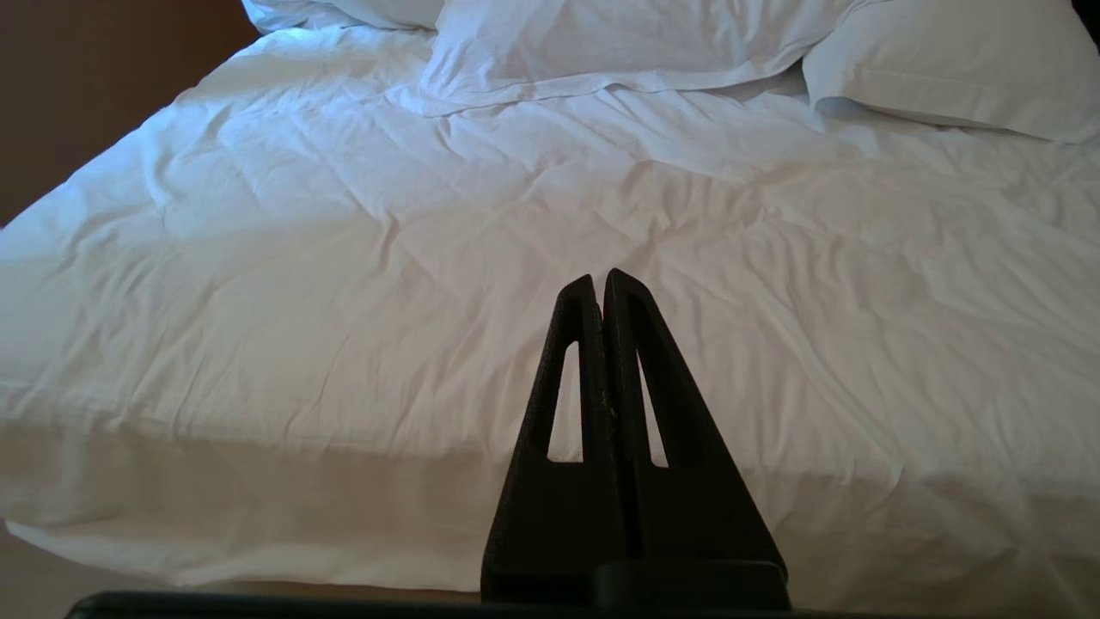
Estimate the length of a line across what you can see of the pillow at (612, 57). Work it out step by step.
Real span ≈ 62.3 cm
Opposite edges: (431, 57), (799, 57)
Span in pixels = 799 - 431 = 368 px
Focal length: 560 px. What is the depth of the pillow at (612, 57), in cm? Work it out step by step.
Distance = focal length × real span / span in pixels = 560 × 62.3 / 368 = 94.8 cm
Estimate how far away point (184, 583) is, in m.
0.650
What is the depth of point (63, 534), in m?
0.659
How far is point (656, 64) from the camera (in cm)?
94.1
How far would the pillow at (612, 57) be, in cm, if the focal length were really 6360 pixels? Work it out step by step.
Distance = focal length × real span / span in pixels = 6360 × 62.3 / 368 = 1076.7 cm
